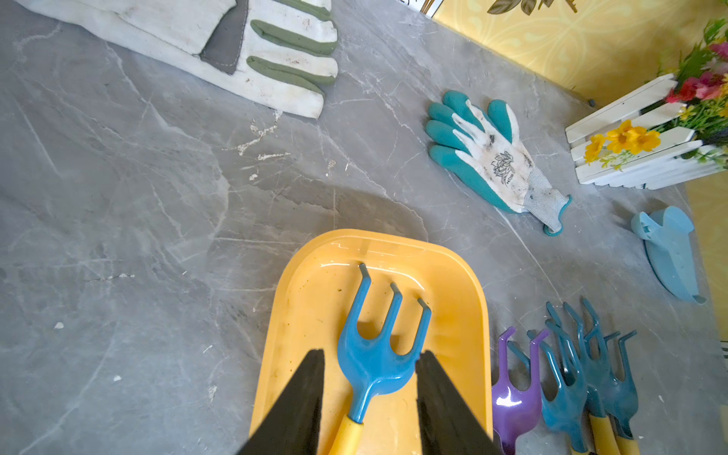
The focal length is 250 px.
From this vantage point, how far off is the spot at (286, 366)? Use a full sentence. The spot at (286, 366) lies at roughly 0.206 metres from the camera.
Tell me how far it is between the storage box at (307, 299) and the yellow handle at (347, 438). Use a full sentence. Going straight from the storage box at (307, 299) to the yellow handle at (347, 438) covers 0.102 metres.
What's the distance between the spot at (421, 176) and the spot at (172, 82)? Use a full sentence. The distance of the spot at (421, 176) from the spot at (172, 82) is about 0.259 metres.
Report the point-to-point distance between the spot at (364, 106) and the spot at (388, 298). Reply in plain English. Straight-line distance, the spot at (364, 106) to the spot at (388, 298): 0.201 metres.
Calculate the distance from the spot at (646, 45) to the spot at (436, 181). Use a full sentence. From the spot at (646, 45) to the spot at (436, 181) it is 0.418 metres.
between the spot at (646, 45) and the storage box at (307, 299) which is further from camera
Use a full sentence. Comparing the spot at (646, 45) with the storage box at (307, 299), the object at greater depth is the spot at (646, 45).
